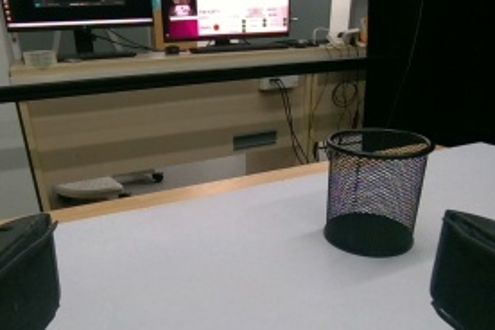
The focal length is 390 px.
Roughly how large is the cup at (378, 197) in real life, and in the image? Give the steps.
True size ≈ 12.5 cm
Edges: (377, 257), (380, 130)
Apparent size = √((380 − 377)² + (257 − 130)²) = 127 px
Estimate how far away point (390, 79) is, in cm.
143.0
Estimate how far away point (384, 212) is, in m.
0.336
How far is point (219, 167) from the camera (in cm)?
237.7
